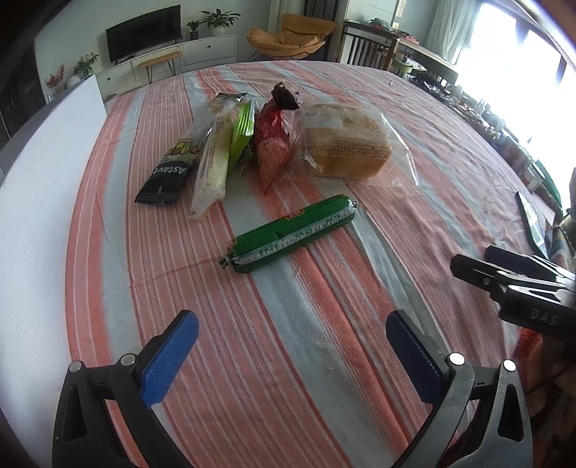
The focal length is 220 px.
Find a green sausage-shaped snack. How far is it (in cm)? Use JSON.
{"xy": [292, 232], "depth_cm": 13.3}
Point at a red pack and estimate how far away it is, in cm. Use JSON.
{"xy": [271, 147], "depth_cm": 15.4}
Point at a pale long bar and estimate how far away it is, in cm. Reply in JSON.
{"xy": [212, 167], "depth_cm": 13.7}
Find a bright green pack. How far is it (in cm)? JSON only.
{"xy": [240, 135], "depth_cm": 14.1}
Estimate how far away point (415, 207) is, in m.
0.189
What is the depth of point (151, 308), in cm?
11.8
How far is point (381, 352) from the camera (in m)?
0.121
